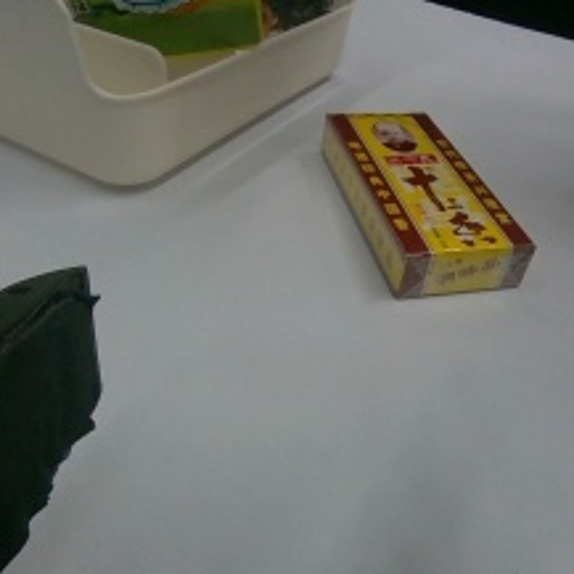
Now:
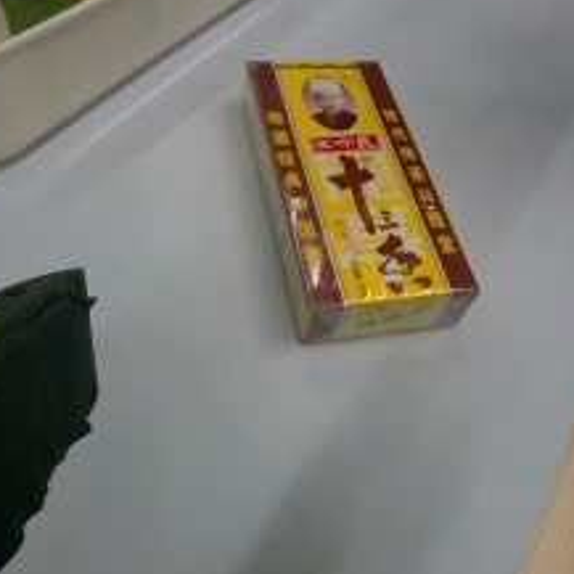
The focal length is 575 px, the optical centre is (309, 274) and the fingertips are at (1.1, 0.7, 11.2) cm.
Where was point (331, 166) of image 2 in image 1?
[403, 172]
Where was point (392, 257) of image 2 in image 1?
[462, 225]
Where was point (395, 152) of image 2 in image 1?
[450, 164]
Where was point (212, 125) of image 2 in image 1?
[300, 164]
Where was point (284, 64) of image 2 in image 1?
[355, 114]
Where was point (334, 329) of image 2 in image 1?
[423, 280]
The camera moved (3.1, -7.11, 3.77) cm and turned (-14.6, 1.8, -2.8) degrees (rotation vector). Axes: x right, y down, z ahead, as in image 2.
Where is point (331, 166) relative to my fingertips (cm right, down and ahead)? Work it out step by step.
Match in image 1: (403, 172)
Lens distortion: small
Without the rotation = (403, 172) rotated by (14.6, -1.8, 2.8) degrees = (400, 16)
Disparity in y = 16 − 166 = -150 px
Pixels from centre = 16 − 274 = -258 px
Depth = (focal length × move down − pixels from centre × move ahead) / disparity = (575 × (-7.11) − (-258) × 3.77) / (-150) = (-4088.25 − (-972.66)) / (-150) = -3115.59 / (-150) = 20.8 cm
Right of the camera = (x − centre x) × depth / focal length = (331 − 309) × 20.8 / 575 = 0.8 cm
Down from the camera = (y − centre y) × depth / focal length = (166 − 274) × 20.8 / 575 = -3.9 cm
Offset = (right, down, depth) − fingertips = (0.8, -3.9, 20.8) − (1.1, 0.7, 11.2) = (-0.3, -4.6, 9.6) cm
Would the fingertips close on that exact spot? no
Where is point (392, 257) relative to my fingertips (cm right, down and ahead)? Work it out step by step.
Match in image 1: (462, 225)
Lens distortion: small
Without the rotation = (462, 225) rotated by (14.6, -1.8, 2.8) degrees = (457, 80)
Disparity in y = 80 − 257 = -177 px
Pixels from centre = 80 − 274 = -194 px
Depth = (focal length × move down − pixels from centre × move ahead) / disparity = (575 × (-7.11) − (-194) × 3.77) / (-177) = (-4088.25 − (-731.38)) / (-177) = -3356.87 / (-177) = 19.0 cm
Right of the camera = (x − centre x) × depth / focal length = (392 − 309) × 19.0 / 575 = 2.7 cm
Down from the camera = (y − centre y) × depth / focal length = (257 − 274) × 19.0 / 575 = -0.6 cm
Offset = (right, down, depth) − fingertips = (2.7, -0.6, 19.0) − (1.1, 0.7, 11.2) = (1.6, -1.3, 7.8) cm
Would the fingertips close on that exact spot? no
